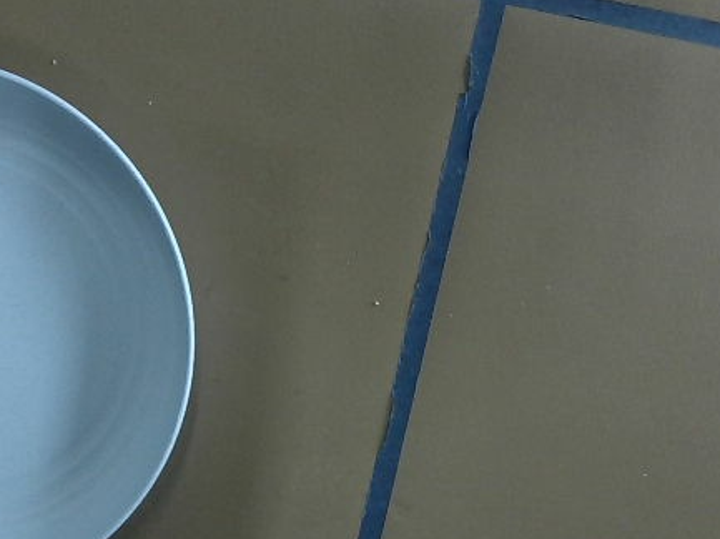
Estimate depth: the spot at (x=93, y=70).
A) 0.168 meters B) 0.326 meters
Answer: B
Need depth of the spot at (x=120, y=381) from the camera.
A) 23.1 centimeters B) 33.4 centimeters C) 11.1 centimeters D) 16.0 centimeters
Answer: B
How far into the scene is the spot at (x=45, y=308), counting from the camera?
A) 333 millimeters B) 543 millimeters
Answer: A
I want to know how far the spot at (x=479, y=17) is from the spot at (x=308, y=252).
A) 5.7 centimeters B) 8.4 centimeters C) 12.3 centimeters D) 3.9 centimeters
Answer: C
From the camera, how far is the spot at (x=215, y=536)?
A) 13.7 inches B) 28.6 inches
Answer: A
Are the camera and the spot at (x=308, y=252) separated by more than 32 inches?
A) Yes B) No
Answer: B
